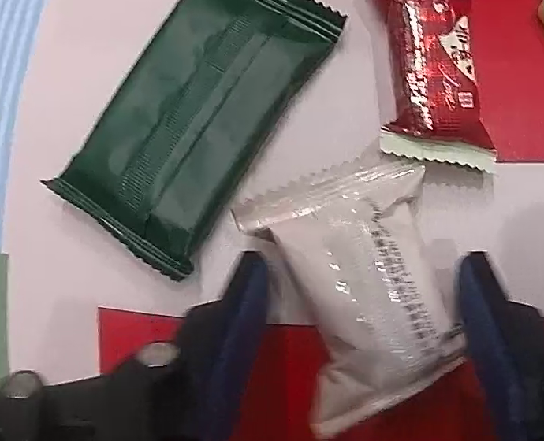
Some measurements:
Query: Depth reading at the white snack packet at x=369, y=298?
A. 37.4 centimeters
B. 10.6 centimeters
C. 19.9 centimeters
Result: B
Query: If you measured from the camera, would the dark green packet at x=203, y=117 or the point at x=155, y=368 be closer?
A. the point at x=155, y=368
B. the dark green packet at x=203, y=117
Result: A
Query: Checking: how far is the point at x=261, y=22 from my camera right now?
A. 8.3 centimeters
B. 13.5 centimeters
C. 22.2 centimeters
Result: B
Query: Does the point at x=22, y=13 appear deeper in the image than the point at x=268, y=34?
A. Yes
B. No
Result: A
Query: The red packet at x=436, y=70 and the white snack packet at x=369, y=298: distance?
A. 4.0 centimeters
B. 2.6 centimeters
C. 9.3 centimeters
D. 6.1 centimeters
Result: D
Query: Relative to the camera, is the point at x=180, y=42 farther off than the red packet at x=436, y=70?
A. Yes
B. No
Result: A
Query: Range to the point at x=235, y=64?
A. 2.9 centimeters
B. 28.7 centimeters
C. 6.2 centimeters
D. 13.4 centimeters
Result: D
